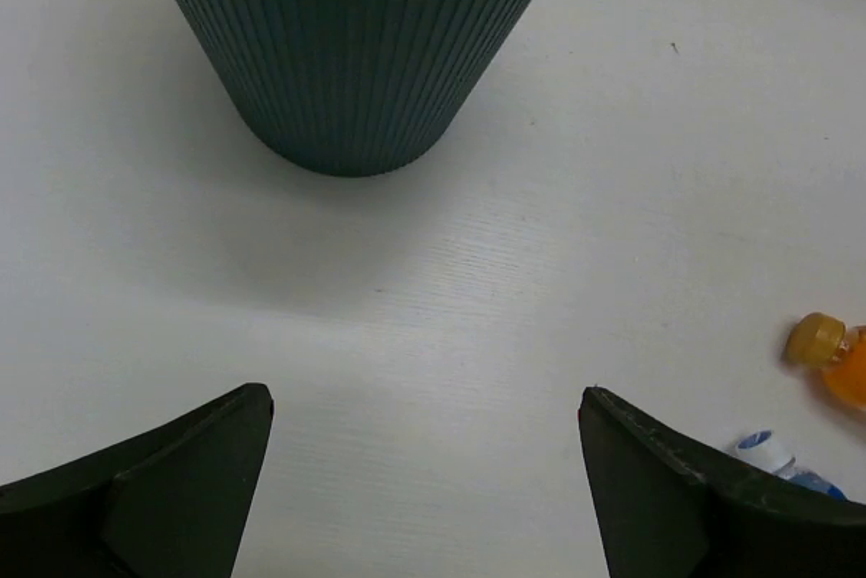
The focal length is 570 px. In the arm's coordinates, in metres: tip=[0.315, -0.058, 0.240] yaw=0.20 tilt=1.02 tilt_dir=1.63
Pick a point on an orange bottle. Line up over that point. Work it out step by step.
Orange bottle: at (863, 361)
Going straight down, the gripper lands at: (361, 400)
Offset right in the picture ≈ 0.350 m
Offset up in the picture ≈ 0.028 m
Picture right, in the arm's axes = (cos(yaw), sin(yaw)) = (cos(0.20), sin(0.20)) = (0.980, 0.199)
Picture up, in the arm's axes = (-sin(yaw), cos(yaw)) = (-0.199, 0.980)
Move = offset right * picture right + offset up * picture up = 0.350 * (0.980, 0.199) + 0.028 * (-0.199, 0.980) = (0.337, 0.097) m
Target = tip + move = (0.315, -0.058) + (0.337, 0.097) = (0.652, 0.039) m
Distance to move = sqrt(0.337^2 + 0.097^2) = 0.351 m
Lined up before moving (within 0.02 m)? 0.351 >= 0.02, so no
